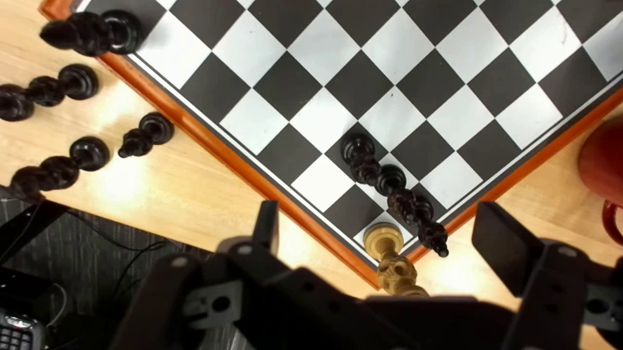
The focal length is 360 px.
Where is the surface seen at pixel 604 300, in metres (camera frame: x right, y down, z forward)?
(0.090, 0.039, 0.111)

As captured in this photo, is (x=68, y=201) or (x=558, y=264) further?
(x=68, y=201)

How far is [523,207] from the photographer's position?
34.4 centimetres

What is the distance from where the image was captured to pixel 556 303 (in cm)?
8.5

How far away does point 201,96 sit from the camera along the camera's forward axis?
278 millimetres

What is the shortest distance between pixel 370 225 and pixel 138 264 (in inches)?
59.04

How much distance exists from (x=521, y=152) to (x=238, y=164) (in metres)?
0.242

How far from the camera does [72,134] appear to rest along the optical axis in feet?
1.014

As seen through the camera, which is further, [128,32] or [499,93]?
[499,93]

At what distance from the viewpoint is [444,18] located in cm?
26.1

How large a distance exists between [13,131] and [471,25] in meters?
0.384

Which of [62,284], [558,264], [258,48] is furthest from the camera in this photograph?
[62,284]

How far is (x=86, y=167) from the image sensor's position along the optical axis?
303 millimetres

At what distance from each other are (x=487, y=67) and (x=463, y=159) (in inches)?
3.00

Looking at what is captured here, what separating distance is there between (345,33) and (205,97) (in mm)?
118

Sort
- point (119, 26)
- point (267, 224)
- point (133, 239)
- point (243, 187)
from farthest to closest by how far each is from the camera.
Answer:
point (133, 239), point (243, 187), point (119, 26), point (267, 224)

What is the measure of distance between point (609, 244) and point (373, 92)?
300 mm

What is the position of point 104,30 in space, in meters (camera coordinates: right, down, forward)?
(-0.124, -0.087, 0.214)

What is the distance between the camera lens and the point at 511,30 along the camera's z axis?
0.266 metres

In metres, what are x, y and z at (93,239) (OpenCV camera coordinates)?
(-0.917, 0.269, 1.500)

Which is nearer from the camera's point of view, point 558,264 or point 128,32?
point 558,264

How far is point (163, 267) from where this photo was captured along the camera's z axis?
0.339 ft

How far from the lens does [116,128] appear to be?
0.306 m
